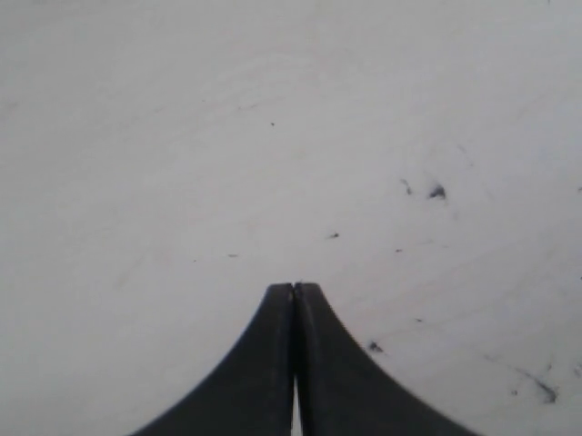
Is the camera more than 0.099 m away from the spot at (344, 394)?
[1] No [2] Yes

[1]

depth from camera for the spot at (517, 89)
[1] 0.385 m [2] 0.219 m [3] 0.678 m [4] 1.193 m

[2]

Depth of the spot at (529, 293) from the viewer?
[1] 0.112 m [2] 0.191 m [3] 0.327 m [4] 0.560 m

[2]

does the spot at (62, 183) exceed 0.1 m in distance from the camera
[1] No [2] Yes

[2]

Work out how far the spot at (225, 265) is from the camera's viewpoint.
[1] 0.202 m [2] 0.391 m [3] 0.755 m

[1]

